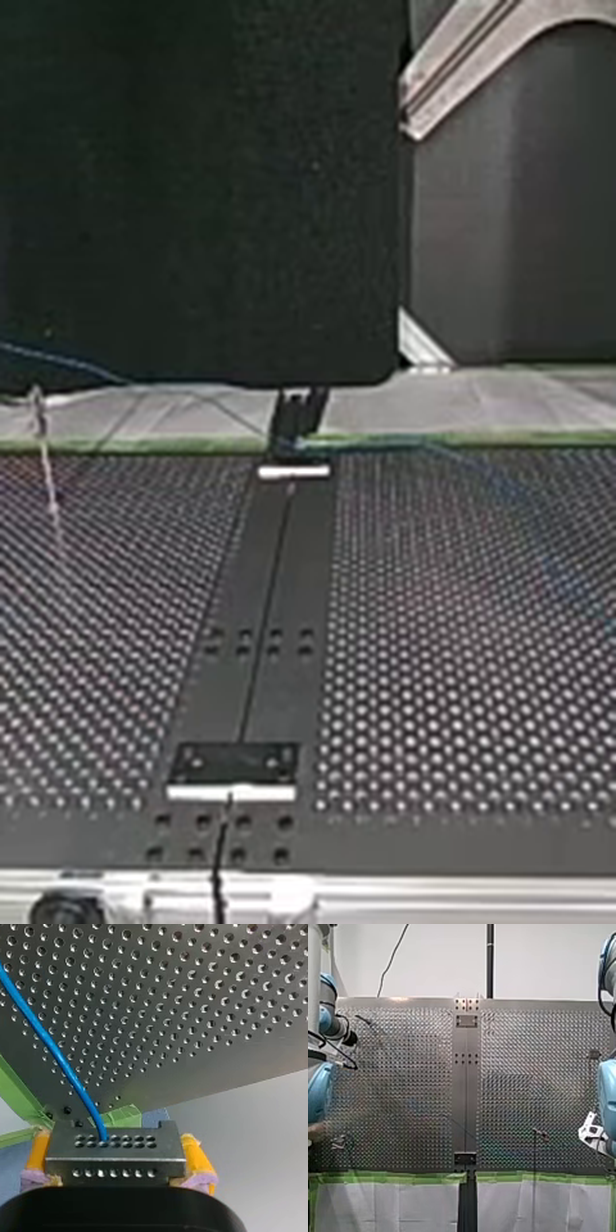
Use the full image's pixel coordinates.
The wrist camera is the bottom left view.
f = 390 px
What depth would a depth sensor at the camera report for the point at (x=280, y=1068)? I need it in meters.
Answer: I'd say 0.45 m.
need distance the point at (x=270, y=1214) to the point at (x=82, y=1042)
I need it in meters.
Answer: It comes to 0.55 m.
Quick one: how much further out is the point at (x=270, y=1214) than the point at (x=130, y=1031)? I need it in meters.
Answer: The point at (x=270, y=1214) is farther by 0.35 m.
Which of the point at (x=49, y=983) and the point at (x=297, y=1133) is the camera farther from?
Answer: That would be the point at (x=297, y=1133).
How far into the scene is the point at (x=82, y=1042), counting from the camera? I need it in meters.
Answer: It's 0.43 m away.
